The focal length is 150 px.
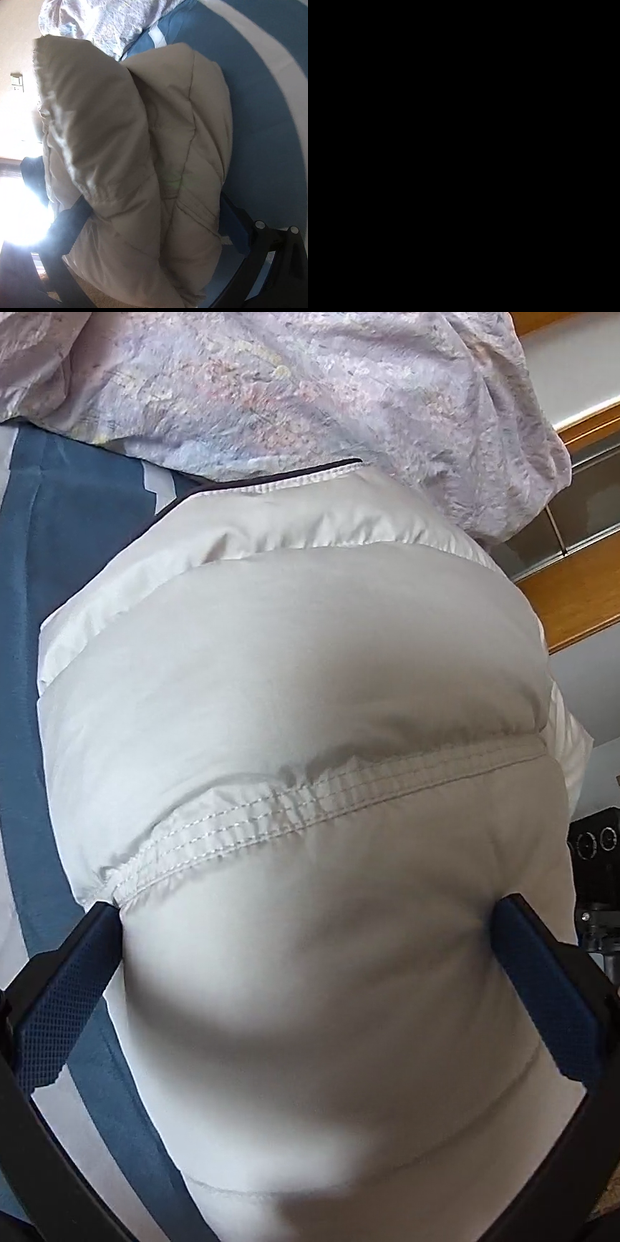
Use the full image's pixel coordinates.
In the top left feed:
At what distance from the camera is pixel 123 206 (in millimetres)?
80

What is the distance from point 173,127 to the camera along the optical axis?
0.096 m

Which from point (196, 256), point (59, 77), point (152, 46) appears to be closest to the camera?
point (59, 77)

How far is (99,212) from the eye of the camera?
82mm

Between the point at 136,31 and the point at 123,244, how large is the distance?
1.145 feet

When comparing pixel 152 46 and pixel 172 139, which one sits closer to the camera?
pixel 172 139

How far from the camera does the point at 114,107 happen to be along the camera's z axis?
0.256 ft

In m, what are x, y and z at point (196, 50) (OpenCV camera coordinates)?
(0.051, -0.123, 0.136)

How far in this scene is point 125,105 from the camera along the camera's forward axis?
0.082 m

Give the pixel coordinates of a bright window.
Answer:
(12,201)

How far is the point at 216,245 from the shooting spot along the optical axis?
8.9 centimetres

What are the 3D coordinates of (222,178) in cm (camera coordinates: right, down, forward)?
(4.8, 1.7, 9.3)

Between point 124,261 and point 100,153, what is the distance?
0.237 feet

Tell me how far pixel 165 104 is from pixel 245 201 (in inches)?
3.63

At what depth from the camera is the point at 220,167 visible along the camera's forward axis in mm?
91

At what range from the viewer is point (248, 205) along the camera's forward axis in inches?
3.43

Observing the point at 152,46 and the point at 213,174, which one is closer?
the point at 213,174

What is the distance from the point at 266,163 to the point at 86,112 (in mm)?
120
